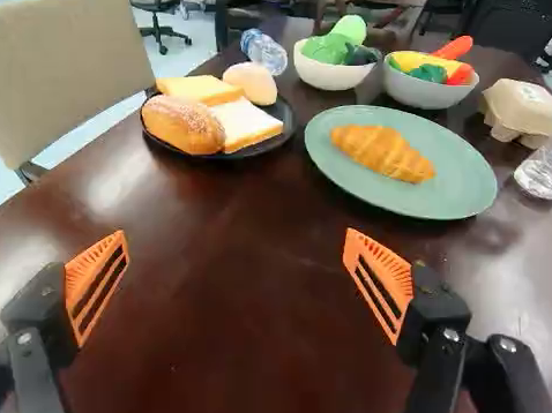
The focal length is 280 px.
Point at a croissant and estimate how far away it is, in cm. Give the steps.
Position in the image: (383, 150)
Edge pixels: (374, 170), (394, 129)
Span in the image = sqrt((394 - 374)^2 + (170 - 129)^2) = 46 px
Actual span ≈ 6.4 cm
Distance from the camera = focal length * actual span / span in the image = 280 * 6.4 / 46 = 39.0 cm
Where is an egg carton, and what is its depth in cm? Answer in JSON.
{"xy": [523, 112], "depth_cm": 43.3}
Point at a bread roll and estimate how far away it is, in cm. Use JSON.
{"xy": [184, 125], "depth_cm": 35.2}
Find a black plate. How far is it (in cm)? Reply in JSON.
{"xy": [285, 122], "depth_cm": 46.5}
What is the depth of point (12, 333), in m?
0.098
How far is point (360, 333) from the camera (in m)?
0.232
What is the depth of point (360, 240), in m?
0.160
